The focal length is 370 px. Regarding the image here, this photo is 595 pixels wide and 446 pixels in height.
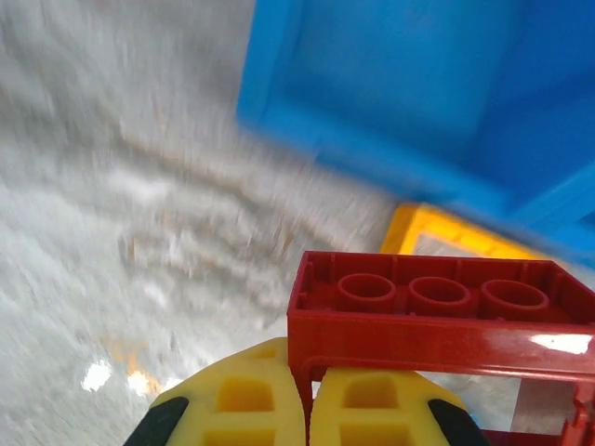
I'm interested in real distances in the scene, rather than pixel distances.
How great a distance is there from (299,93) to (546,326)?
0.186 m

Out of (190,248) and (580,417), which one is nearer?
(580,417)

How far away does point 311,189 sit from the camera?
22.5 centimetres

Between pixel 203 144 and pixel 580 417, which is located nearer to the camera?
pixel 580 417

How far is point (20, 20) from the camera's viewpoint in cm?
20.2

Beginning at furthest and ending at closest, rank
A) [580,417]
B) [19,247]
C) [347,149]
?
[19,247] → [347,149] → [580,417]

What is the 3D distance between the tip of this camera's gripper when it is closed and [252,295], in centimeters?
13.3

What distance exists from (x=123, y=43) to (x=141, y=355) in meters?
0.183

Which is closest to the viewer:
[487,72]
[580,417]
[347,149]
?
[580,417]

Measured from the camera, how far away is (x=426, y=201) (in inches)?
7.93

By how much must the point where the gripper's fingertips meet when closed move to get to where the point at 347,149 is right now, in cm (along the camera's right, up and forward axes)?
(2.0, 7.0, 7.8)

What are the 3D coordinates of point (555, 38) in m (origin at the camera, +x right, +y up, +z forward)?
(0.135, 0.099, 0.192)

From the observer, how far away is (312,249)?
0.226 meters

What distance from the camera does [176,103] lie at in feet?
0.700

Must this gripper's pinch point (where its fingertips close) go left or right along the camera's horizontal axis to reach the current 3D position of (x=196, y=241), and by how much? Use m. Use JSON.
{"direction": "left", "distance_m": 0.064}

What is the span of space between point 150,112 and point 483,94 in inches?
8.19

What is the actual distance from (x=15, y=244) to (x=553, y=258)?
1.108 feet

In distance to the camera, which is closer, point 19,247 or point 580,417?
point 580,417

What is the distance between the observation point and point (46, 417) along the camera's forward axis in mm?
209

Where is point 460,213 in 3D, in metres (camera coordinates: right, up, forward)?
(0.086, 0.006, 0.196)

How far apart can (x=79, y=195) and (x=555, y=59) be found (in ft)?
0.881

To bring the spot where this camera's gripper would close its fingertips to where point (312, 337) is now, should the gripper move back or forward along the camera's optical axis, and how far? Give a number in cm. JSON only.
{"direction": "back", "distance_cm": 2.2}

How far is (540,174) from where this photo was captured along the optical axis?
0.169m

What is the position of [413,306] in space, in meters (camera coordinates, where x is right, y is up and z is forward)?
(0.024, -0.018, 0.079)

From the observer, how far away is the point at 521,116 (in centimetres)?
19.9

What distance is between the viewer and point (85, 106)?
0.207 meters
